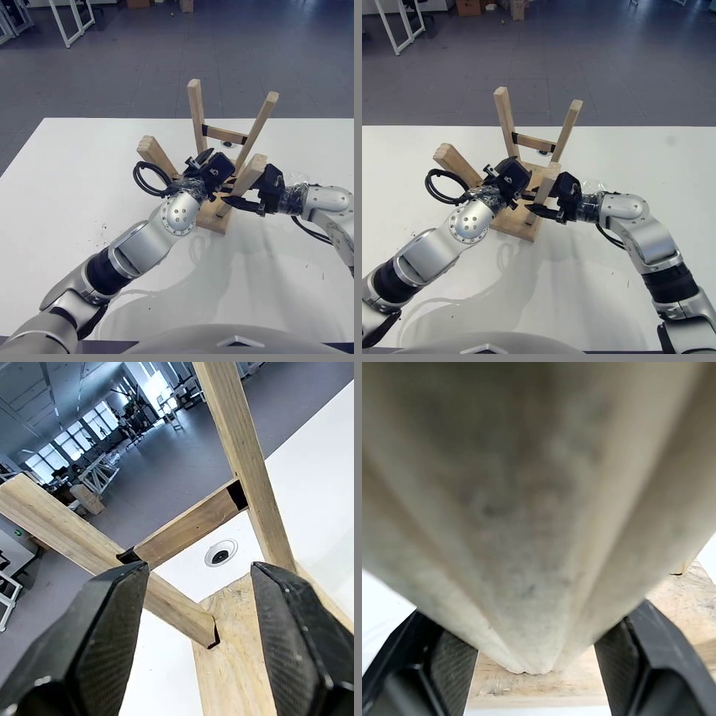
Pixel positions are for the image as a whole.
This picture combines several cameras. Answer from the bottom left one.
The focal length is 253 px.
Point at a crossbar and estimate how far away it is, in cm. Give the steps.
Pixel: (189, 522)
Opposite edges: (185, 512), (202, 537)
Span in pixels = √((202 - 185)² + (537 - 512)²) = 30 px
Physical span ≈ 2.1 cm
Depth = focal length × physical span / span in pixels = 253 × 2.1 / 30 = 17.7 cm
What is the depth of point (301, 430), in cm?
46.4
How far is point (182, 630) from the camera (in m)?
0.227
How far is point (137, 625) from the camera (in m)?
0.090
